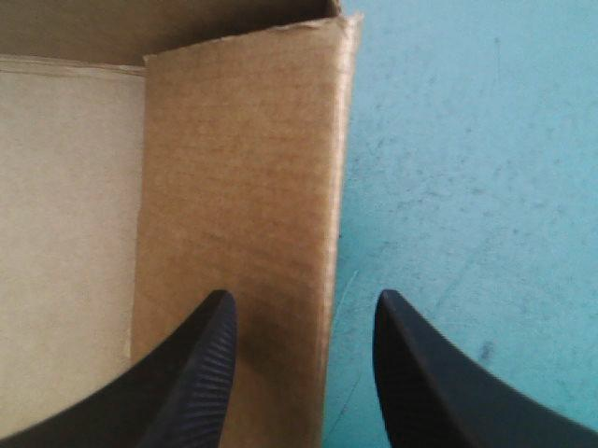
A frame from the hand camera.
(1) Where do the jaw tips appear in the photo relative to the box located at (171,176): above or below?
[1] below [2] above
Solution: [1]
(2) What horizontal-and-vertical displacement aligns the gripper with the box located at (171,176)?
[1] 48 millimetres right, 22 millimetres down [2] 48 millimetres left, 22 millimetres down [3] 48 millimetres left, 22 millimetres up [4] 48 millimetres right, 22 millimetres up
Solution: [3]
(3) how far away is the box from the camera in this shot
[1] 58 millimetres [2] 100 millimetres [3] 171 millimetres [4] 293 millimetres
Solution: [3]
